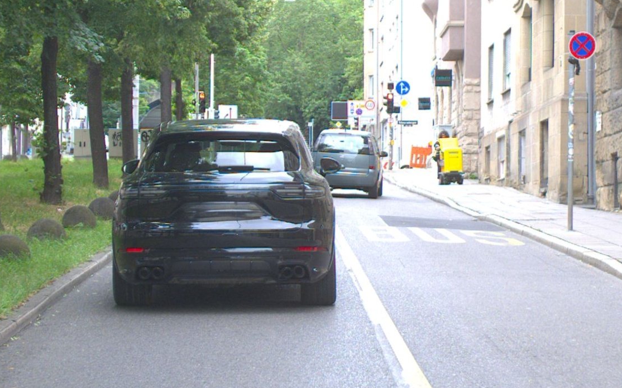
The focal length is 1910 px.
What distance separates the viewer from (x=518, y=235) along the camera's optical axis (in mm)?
28949

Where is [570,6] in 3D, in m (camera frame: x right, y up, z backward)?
(5.87, 4.23, -43.34)

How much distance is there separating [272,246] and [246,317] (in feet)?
2.57

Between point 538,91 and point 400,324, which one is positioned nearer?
point 400,324

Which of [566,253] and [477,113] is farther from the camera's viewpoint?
[477,113]

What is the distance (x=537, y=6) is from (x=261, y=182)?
114ft

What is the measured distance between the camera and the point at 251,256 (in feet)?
51.6

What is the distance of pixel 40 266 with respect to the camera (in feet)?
61.8

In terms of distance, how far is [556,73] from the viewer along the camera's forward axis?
4568cm

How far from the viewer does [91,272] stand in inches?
781

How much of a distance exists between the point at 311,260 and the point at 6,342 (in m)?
3.14

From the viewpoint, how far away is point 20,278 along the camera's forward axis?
17.6m

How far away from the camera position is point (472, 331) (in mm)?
15171

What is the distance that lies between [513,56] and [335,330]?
3943 centimetres

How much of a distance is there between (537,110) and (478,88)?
52.9 feet

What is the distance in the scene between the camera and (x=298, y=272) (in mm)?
16138

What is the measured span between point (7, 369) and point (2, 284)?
3.78 metres

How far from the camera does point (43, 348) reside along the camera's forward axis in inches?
555

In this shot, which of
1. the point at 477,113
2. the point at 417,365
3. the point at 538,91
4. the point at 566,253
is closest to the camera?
the point at 417,365

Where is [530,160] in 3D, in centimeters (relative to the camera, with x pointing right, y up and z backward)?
(570, 87, -4974)

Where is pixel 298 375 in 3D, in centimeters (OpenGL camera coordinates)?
(-8, -119, -1262)

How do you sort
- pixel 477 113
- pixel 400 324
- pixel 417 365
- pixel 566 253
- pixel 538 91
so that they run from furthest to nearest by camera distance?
pixel 477 113 → pixel 538 91 → pixel 566 253 → pixel 400 324 → pixel 417 365

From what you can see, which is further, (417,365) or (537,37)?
(537,37)
